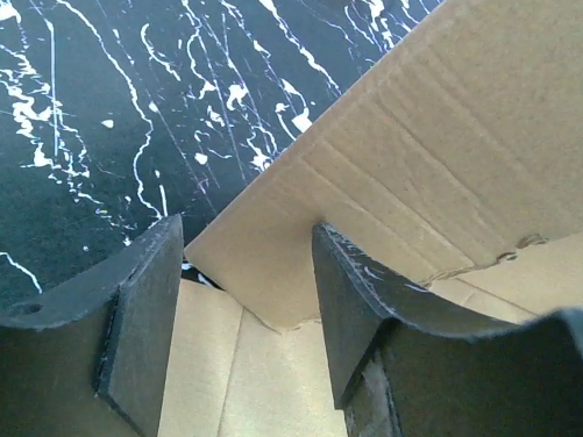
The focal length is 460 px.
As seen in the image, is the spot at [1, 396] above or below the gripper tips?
Below.
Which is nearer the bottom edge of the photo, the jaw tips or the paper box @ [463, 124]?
The jaw tips.
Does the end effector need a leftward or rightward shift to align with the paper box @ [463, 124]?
Right.
